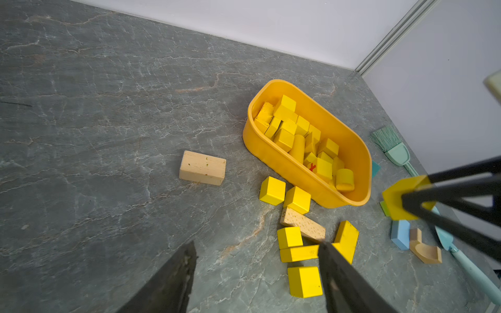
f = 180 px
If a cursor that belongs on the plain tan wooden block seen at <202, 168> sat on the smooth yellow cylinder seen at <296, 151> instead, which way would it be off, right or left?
Right
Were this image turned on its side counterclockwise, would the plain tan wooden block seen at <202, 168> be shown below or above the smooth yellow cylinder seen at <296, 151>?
Below
